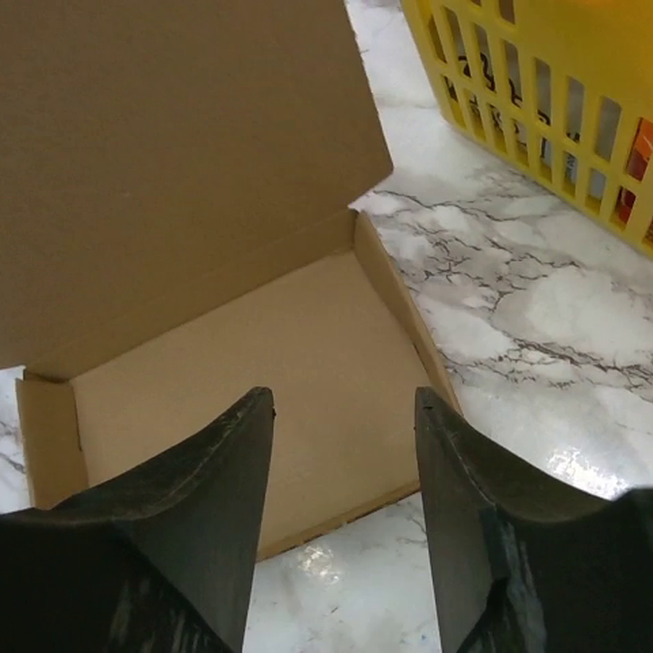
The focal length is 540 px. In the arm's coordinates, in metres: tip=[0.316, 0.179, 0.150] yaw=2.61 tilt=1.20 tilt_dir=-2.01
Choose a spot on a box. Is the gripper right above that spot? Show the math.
Box: pixel (147, 241)
Going straight down, the gripper lands at: (411, 447)
Error right in the image ≈ -0.098 m
Error up in the image ≈ 0.082 m
Image right, in the arm's axes = (cos(yaw), sin(yaw)) = (cos(2.61), sin(2.61)) = (-0.862, 0.507)
Image up, in the arm's axes = (-sin(yaw), cos(yaw)) = (-0.507, -0.862)
Move = error right × image right + error up × image up = -0.098 × (-0.862, 0.507) + 0.082 × (-0.507, -0.862) = (0.043, -0.120) m
Target = tip + move = (0.316, 0.179) + (0.043, -0.120) = (0.359, 0.059) m
Distance to move = √(0.043² + (-0.120)²) = 0.127 m
Lined up (within 0.02 m)? 0.127 ≥ 0.02, so no
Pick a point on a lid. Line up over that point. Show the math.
Lid: pixel (120, 146)
Going straight down, the gripper lands at: (411, 447)
Error right in the image ≈ -0.077 m
Error up in the image ≈ 0.091 m
Image right, in the arm's axes = (cos(yaw), sin(yaw)) = (cos(2.61), sin(2.61)) = (-0.862, 0.507)
Image up, in the arm's axes = (-sin(yaw), cos(yaw)) = (-0.507, -0.862)
Move = error right × image right + error up × image up = -0.077 × (-0.862, 0.507) + 0.091 × (-0.507, -0.862) = (0.020, -0.117) m
Target = tip + move = (0.316, 0.179) + (0.020, -0.117) = (0.336, 0.062) m
Distance to move = √(0.020² + (-0.117)²) = 0.119 m
Lined up to begin with (within 0.02 m)? 0.119 ≥ 0.02, so no
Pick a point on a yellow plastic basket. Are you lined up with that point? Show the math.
Yellow plastic basket: pixel (649, 112)
Going straight down, the gripper lands at: (411, 447)
Error right in the image ≈ 0.099 m
Error up in the image ≈ 0.092 m
Image right, in the arm's axes = (cos(yaw), sin(yaw)) = (cos(2.61), sin(2.61)) = (-0.862, 0.507)
Image up, in the arm's axes = (-sin(yaw), cos(yaw)) = (-0.507, -0.862)
Move = error right × image right + error up × image up = 0.099 × (-0.862, 0.507) + 0.092 × (-0.507, -0.862) = (-0.132, -0.029) m
Target = tip + move = (0.316, 0.179) + (-0.132, -0.029) = (0.184, 0.150) m
Distance to move = √((-0.132)² + (-0.029)²) = 0.135 m
Lined up (within 0.02 m)? 0.135 ≥ 0.02, so no
